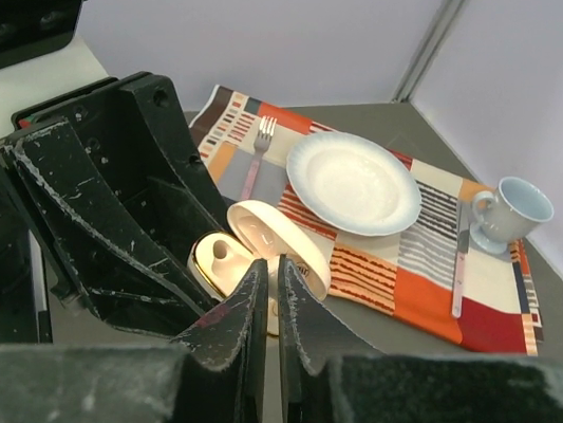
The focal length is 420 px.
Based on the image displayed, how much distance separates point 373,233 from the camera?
543mm

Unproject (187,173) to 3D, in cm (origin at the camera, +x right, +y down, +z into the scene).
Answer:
(-4.3, -1.7, 18.8)

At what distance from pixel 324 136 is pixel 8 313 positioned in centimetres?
47.2

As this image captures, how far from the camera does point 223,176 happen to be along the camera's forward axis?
0.60m

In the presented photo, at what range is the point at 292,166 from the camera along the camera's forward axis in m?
0.59

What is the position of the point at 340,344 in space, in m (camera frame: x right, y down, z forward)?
(0.011, 0.025, 0.077)

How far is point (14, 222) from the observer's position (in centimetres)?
33.2

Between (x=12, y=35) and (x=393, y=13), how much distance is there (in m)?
0.73

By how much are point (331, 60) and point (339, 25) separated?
6.9 centimetres

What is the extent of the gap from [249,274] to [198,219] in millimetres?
74

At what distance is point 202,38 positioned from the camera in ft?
2.10

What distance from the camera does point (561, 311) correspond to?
60.1 centimetres

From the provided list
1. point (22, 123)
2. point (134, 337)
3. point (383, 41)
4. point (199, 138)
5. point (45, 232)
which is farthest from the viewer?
point (383, 41)

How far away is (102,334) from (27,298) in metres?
0.08

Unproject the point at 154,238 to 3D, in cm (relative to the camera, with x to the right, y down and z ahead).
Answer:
(-6.6, 1.4, 21.6)

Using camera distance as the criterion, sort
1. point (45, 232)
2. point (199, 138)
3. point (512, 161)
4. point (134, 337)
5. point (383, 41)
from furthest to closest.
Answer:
point (383, 41), point (512, 161), point (199, 138), point (134, 337), point (45, 232)

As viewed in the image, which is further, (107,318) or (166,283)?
(107,318)

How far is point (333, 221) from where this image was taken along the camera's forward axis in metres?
0.54

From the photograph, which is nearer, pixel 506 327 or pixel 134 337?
pixel 134 337

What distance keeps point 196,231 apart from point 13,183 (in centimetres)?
7.7

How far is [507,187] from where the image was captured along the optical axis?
0.61 m

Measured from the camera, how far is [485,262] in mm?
618

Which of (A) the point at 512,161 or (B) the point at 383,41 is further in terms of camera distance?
(B) the point at 383,41
